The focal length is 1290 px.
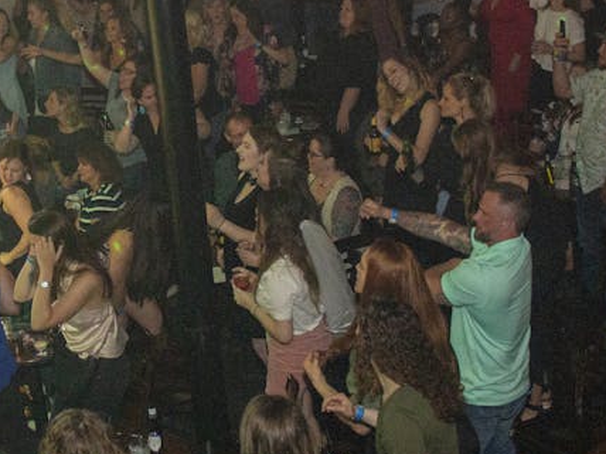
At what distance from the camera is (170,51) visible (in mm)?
5122

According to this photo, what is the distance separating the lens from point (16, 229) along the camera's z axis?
6.91 metres

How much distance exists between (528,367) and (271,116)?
3191 mm

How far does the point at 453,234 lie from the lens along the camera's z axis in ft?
18.9

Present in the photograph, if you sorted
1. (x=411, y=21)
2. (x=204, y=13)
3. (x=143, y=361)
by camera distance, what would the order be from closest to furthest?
(x=143, y=361), (x=204, y=13), (x=411, y=21)

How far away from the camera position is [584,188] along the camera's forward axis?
262 inches

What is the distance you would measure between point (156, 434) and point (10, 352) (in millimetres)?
668

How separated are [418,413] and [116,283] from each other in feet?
6.16

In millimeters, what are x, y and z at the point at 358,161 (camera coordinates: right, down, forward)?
(343, -413, 8234)

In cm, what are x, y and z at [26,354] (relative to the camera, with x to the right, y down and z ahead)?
(-122, 56, 557)

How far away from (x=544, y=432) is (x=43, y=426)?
220 cm

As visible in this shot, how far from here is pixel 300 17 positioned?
1101 cm

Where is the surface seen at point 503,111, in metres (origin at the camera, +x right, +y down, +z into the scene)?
(1.25, -0.73, 8.33)

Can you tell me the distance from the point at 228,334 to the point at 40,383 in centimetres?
171

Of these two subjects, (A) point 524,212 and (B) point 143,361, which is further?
(B) point 143,361

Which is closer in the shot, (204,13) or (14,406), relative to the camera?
(14,406)

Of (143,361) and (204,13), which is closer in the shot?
(143,361)

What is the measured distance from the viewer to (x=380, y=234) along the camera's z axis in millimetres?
6628

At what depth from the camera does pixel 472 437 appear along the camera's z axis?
4209 millimetres

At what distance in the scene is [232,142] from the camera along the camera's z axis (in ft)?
20.3

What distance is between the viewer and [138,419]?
5040 mm

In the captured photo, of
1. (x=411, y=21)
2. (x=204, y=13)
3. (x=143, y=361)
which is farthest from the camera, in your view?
(x=411, y=21)

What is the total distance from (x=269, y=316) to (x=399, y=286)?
2.39ft
